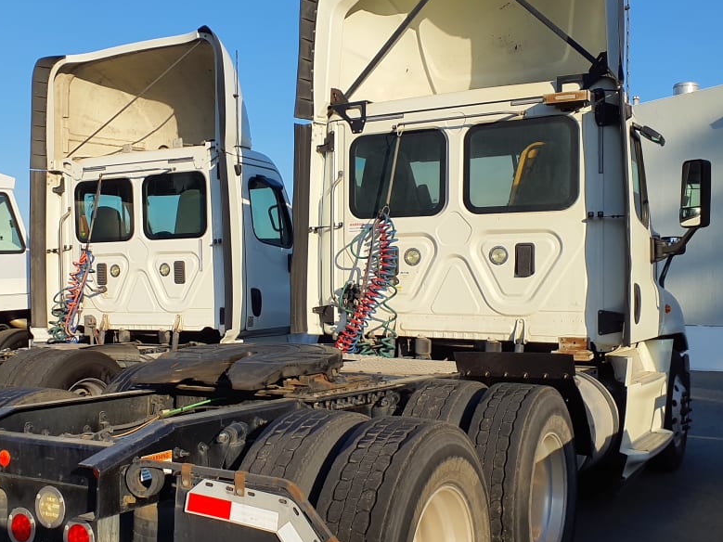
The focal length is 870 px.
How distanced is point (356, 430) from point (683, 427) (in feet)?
18.2

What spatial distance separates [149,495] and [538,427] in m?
2.45

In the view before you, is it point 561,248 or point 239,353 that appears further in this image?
point 561,248

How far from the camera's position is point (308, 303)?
6409mm

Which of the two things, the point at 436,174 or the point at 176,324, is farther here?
the point at 176,324

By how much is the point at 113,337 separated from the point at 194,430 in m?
5.16

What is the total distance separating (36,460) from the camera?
302 centimetres

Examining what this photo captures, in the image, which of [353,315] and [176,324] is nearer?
[353,315]

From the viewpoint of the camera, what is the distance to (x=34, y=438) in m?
3.07

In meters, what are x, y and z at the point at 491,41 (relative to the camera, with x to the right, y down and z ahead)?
(1.02, -1.81, 6.99)

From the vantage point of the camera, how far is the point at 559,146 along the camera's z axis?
237 inches

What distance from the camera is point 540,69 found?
270 inches

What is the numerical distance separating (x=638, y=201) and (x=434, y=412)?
2709 mm

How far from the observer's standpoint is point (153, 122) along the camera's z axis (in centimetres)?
896

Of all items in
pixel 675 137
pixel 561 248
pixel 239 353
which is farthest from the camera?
pixel 675 137

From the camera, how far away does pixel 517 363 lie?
5.51 meters

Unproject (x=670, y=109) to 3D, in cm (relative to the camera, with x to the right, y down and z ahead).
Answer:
(637, -335, 1864)

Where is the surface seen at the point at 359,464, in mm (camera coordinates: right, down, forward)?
(-8, 697, 3141)

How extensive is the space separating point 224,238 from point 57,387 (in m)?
2.11

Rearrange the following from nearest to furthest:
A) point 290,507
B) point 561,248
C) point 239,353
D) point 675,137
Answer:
point 290,507
point 239,353
point 561,248
point 675,137

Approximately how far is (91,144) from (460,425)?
5470mm

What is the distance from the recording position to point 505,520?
428 cm

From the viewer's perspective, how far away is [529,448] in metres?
4.53
